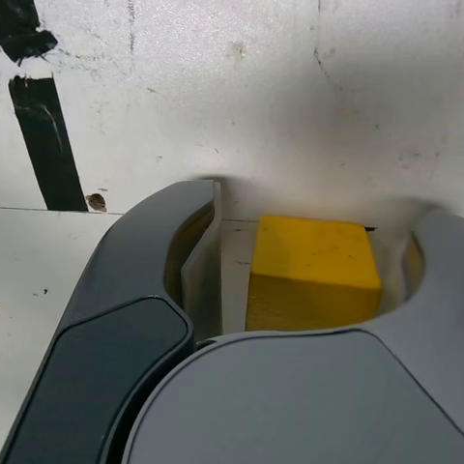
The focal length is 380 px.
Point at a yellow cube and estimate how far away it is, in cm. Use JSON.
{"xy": [316, 279], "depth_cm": 11.0}
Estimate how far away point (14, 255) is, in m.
0.182
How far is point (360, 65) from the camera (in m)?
0.114
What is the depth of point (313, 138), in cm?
12.7
